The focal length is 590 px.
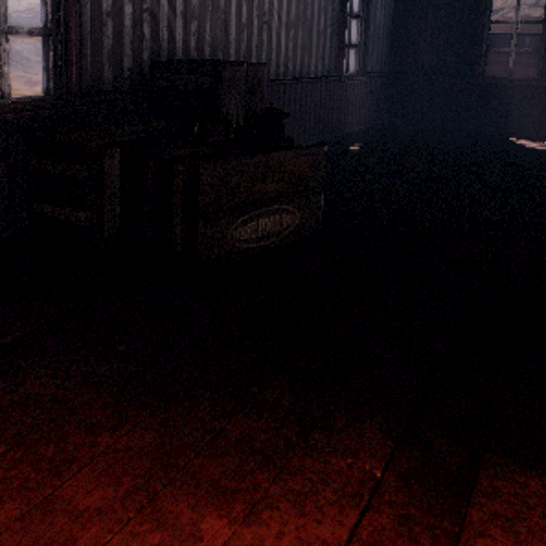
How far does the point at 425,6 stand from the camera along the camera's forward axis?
30.6 feet

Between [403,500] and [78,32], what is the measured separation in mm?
3282

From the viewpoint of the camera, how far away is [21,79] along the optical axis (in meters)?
53.1

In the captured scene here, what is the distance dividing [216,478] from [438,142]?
23.5 ft

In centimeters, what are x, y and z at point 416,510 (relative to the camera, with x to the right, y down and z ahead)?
(37, 61, 180)

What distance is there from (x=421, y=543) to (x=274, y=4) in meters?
5.63

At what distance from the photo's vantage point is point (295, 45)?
21.8 ft

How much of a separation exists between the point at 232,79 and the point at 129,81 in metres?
0.90

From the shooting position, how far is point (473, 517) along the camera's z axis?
1.76 metres

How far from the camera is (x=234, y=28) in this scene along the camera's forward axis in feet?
17.8

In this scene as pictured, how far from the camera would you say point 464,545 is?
168 centimetres

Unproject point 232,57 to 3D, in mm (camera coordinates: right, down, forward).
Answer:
(-408, -2150, 5511)

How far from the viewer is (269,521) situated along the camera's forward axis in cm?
172

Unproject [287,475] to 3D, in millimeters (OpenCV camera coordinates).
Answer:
(27, 555, 1879)

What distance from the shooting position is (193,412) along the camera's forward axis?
6.93ft

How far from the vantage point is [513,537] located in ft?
5.63
